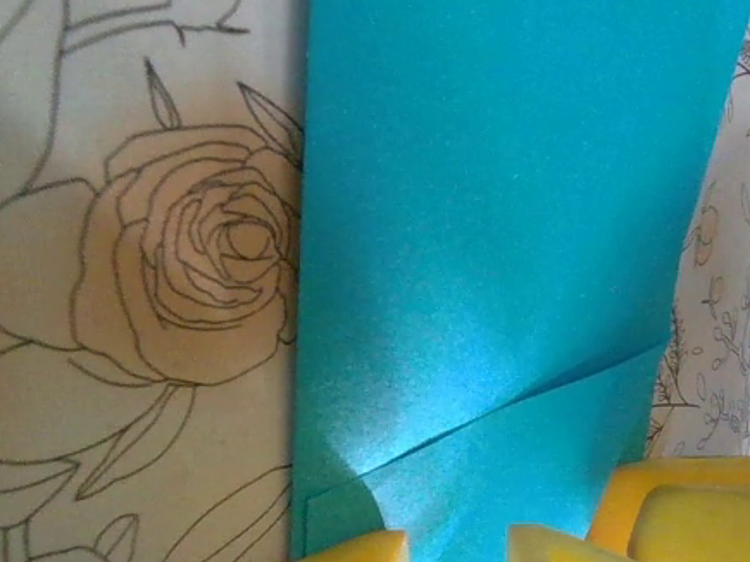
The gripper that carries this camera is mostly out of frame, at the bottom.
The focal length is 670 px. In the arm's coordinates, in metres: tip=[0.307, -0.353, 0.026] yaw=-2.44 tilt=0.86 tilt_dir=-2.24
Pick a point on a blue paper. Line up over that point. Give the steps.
Blue paper: pixel (521, 59)
Going straight down, the gripper lands at: (422, 540)
Gap right in the picture ≈ 0.019 m
Gap up in the picture ≈ 0.066 m
Picture right, in the arm's axes = (cos(yaw), sin(yaw)) = (cos(-2.44), sin(-2.44)) = (-0.764, -0.645)
Picture up, in the arm's axes = (-sin(yaw), cos(yaw)) = (0.645, -0.764)
Move = gap right × picture right + gap up × picture up = 0.019 × (-0.764, -0.645) + 0.066 × (0.645, -0.764) = (0.028, -0.063) m
Goal = tip + move = (0.307, -0.353) + (0.028, -0.063) = (0.335, -0.416) m
Distance to move = √(0.028² + (-0.063)²) = 0.069 m
Lined up before moving (within 0.02 m)? 0.069 ≥ 0.02, so no
